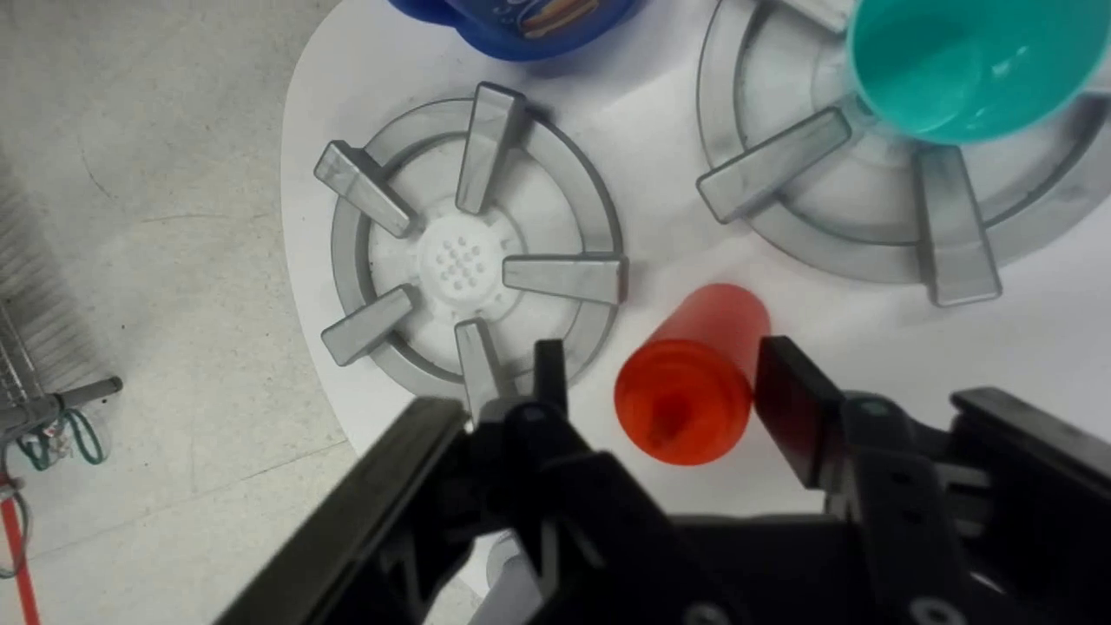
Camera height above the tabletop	247 millimetres
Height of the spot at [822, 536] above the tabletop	161 millimetres
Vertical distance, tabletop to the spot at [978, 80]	19 millimetres
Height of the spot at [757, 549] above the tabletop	165 millimetres
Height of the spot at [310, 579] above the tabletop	191 millimetres
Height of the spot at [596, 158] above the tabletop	0 millimetres
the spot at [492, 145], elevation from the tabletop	22 millimetres
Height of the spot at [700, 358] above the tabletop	94 millimetres
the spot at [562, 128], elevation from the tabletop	0 millimetres
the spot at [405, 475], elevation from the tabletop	167 millimetres
